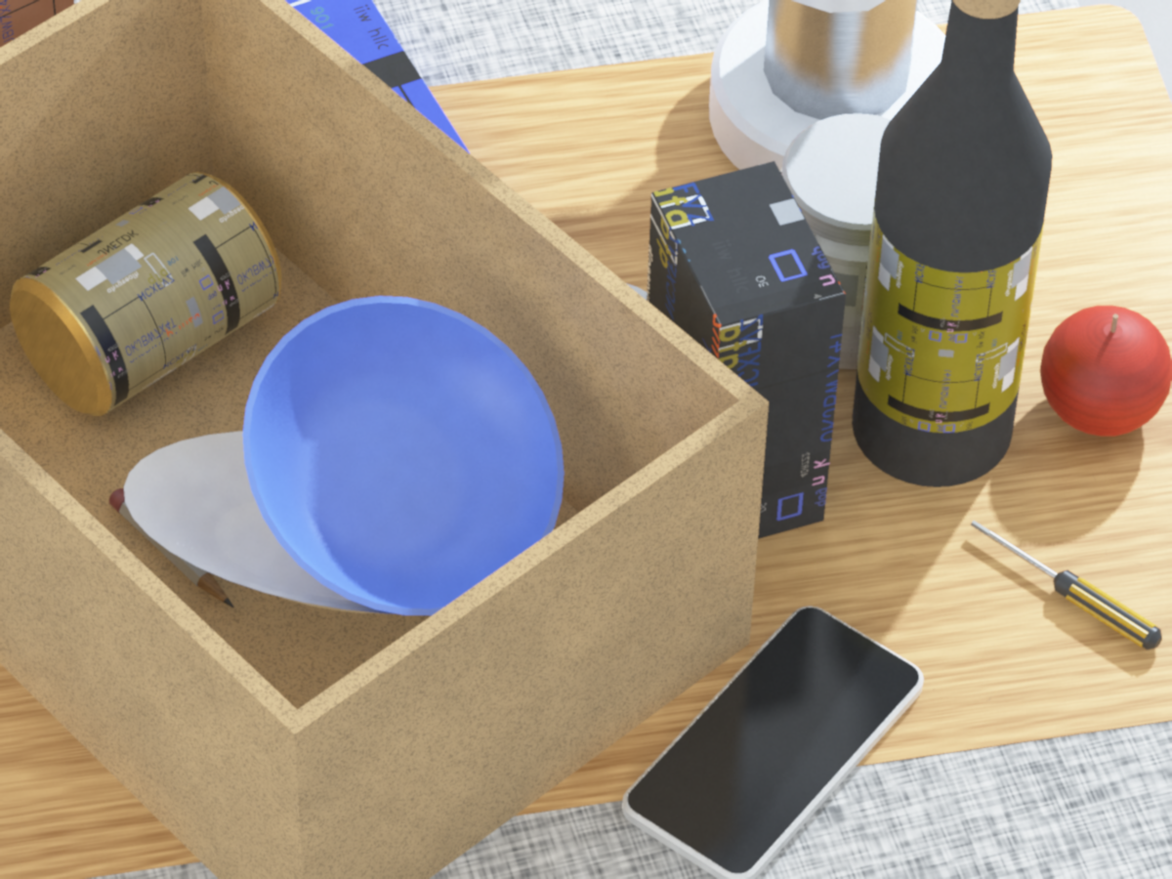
What's the camera depth reading for the bowl @ <400, 452>?
Answer: 1.89 m
The screwdriver @ <1091, 599>: more than 3 m from the lens or not?
Answer: no
distance camera point <635, 852>
Answer: 1.87 m
what's the real distance point <488, 245> to the box @ <758, 317>
Answer: 0.14 m
How far does the camera sit from the box @ <758, 317>?
Answer: 1.86 m
How much distance separates the camera from point <488, 245>?
Answer: 1.92 m
Looking at this photo, what's the depth of the phone @ <773, 744>?
Answer: 1.90 m
